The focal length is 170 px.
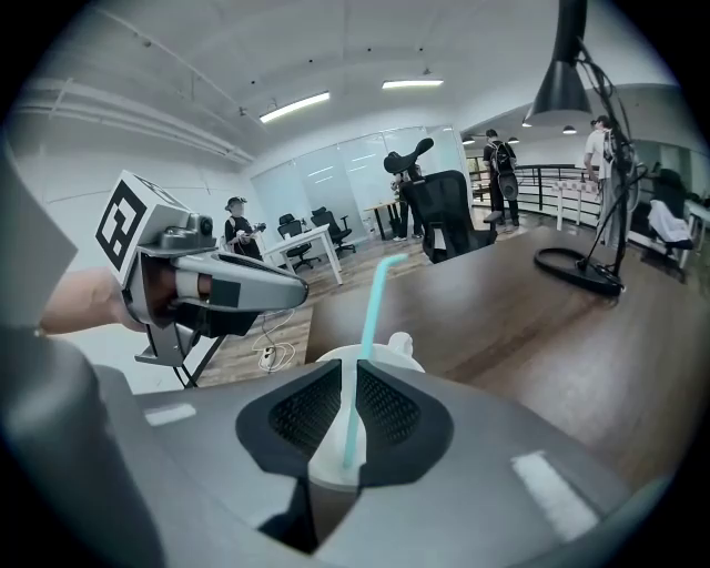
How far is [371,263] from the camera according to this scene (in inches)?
102.64

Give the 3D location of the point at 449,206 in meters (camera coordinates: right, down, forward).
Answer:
(0.597, -0.458, 0.909)

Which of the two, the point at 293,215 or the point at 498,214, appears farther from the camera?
the point at 293,215

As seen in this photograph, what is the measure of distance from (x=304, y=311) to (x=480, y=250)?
186.8cm

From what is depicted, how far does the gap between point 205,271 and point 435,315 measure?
0.947 feet

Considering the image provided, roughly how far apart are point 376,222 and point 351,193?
89.3 centimetres

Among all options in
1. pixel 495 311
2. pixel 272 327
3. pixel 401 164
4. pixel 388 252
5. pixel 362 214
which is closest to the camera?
pixel 495 311

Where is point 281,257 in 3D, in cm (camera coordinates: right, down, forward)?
(-157.7, -49.7, 347.6)

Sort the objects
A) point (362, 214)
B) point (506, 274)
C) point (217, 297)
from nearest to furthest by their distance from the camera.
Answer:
point (217, 297)
point (506, 274)
point (362, 214)

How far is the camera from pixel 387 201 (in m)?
3.545

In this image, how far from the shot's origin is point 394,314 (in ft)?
0.936

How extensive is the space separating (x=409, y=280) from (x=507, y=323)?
8.44 inches

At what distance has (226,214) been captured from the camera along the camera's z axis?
104.20 inches

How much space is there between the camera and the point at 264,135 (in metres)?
2.864

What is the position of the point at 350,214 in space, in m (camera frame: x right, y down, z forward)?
(-0.083, -1.536, 3.745)

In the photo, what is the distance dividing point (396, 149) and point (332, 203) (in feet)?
6.620

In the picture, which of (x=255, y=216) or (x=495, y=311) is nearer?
(x=495, y=311)

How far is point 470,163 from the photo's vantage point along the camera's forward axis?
3.423 m

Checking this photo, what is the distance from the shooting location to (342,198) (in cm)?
360.3

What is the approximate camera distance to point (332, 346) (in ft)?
0.850

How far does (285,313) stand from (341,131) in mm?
3927

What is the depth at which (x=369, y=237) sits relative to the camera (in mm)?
3985

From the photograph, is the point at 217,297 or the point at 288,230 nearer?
the point at 217,297
